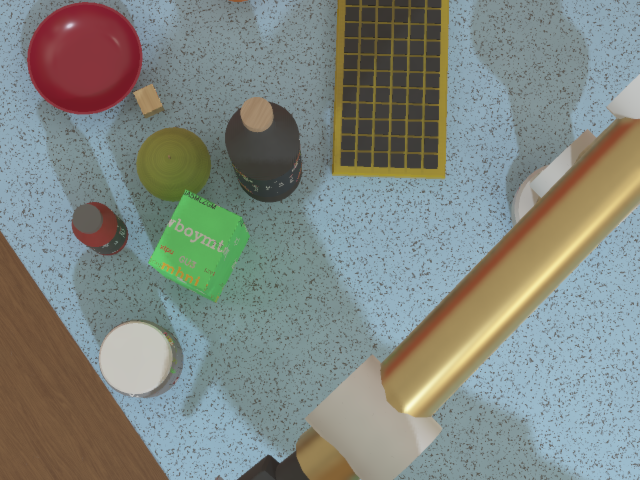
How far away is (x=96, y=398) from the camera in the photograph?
242.5cm

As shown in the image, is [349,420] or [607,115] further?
[607,115]

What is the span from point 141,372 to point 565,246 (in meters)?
0.50

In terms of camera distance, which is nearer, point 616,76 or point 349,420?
point 349,420

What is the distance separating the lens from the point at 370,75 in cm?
153.4

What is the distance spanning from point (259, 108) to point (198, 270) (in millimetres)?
210

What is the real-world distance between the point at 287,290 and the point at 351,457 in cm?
39.5

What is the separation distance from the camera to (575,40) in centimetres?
155.6

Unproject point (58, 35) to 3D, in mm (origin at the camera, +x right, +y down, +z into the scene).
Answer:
(-304, -238, 1548)

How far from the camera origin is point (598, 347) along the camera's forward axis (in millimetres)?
1512

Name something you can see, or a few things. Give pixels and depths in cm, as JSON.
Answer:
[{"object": "box", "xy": [200, 246], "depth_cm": 136.8}, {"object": "bottle", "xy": [99, 228], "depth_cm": 140.1}]

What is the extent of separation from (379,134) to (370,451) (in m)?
0.49

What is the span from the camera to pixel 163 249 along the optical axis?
136.7 centimetres

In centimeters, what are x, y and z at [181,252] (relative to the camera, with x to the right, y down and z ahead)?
(-14.2, 1.3, 136.7)

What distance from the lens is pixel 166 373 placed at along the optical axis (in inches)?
55.43

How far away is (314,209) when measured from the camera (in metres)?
1.53

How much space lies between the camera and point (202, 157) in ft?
4.84

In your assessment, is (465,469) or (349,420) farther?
(465,469)
